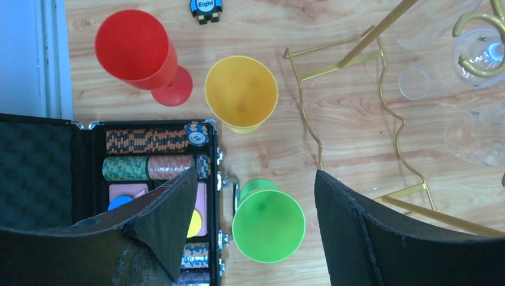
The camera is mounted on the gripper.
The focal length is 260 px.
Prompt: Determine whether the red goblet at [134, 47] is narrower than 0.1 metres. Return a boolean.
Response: true

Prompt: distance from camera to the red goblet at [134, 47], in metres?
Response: about 0.335 metres

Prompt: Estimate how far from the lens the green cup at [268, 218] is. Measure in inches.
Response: about 13.3 inches

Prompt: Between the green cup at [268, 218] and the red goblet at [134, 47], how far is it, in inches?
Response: about 11.2 inches

